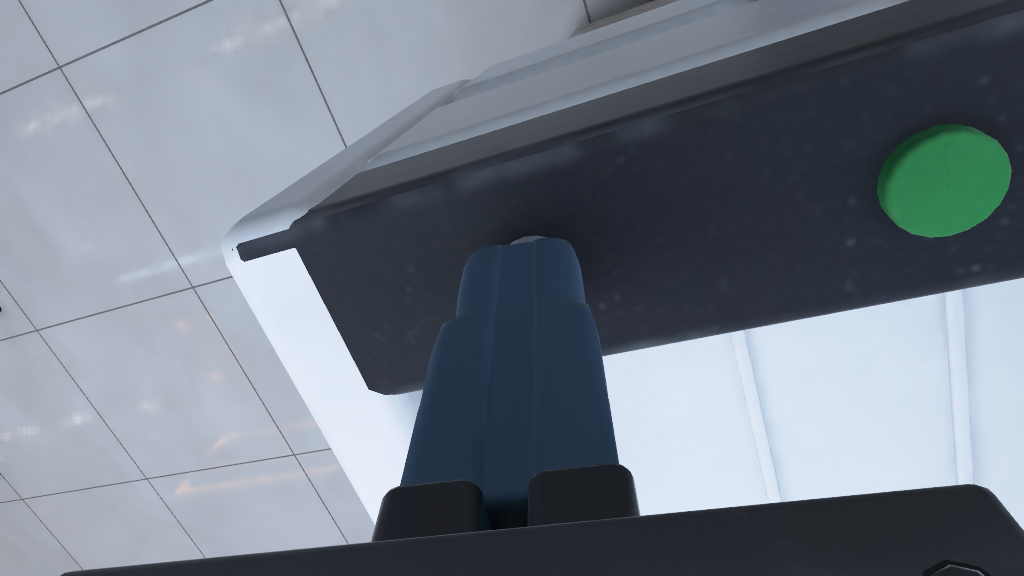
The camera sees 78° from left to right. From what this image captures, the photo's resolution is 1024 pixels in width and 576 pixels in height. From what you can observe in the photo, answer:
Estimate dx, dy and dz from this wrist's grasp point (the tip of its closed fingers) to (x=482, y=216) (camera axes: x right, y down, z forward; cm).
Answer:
(-0.8, -1.3, 0.1)

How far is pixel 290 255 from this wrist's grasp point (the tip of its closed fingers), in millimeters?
51

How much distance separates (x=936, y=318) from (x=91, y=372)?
2.29m

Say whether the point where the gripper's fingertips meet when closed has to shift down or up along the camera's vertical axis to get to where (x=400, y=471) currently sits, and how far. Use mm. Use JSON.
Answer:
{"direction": "down", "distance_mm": 46}

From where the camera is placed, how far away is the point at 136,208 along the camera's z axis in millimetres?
1640

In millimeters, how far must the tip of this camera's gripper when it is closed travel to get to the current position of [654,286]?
25

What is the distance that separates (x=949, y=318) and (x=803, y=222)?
0.06 metres

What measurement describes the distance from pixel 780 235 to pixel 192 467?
232.2 centimetres

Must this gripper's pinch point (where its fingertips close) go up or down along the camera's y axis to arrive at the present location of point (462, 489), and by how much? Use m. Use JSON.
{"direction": "down", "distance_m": 0.021}

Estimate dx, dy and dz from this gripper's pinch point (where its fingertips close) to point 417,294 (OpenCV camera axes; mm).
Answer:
(-22, 2, 12)

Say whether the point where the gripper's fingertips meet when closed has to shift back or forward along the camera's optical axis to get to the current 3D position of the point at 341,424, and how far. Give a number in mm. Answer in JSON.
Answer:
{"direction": "forward", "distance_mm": 33}

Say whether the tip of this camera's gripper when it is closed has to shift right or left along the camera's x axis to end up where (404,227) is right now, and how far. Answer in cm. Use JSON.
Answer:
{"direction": "left", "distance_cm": 2.4}

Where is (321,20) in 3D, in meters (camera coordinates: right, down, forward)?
(-0.400, -0.562, 1.336)

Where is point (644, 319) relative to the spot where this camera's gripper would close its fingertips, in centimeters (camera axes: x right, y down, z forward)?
(2.4, 0.7, 0.5)

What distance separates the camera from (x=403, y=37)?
1.32 meters

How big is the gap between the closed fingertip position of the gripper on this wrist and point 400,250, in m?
0.03

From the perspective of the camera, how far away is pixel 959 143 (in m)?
0.10

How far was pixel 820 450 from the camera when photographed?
16.9 centimetres

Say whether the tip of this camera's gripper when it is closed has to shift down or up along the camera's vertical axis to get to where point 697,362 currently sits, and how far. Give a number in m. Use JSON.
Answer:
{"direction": "down", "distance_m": 0.020}

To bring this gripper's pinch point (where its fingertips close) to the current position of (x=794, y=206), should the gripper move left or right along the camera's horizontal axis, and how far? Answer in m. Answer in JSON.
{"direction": "right", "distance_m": 0.047}
